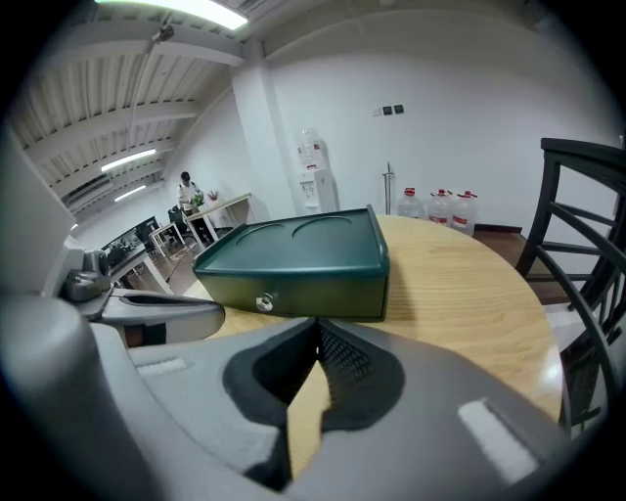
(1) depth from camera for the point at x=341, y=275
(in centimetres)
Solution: 11.1
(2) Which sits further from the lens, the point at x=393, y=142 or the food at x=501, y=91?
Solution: No food in this image
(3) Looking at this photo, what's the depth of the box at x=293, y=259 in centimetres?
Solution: 13.6
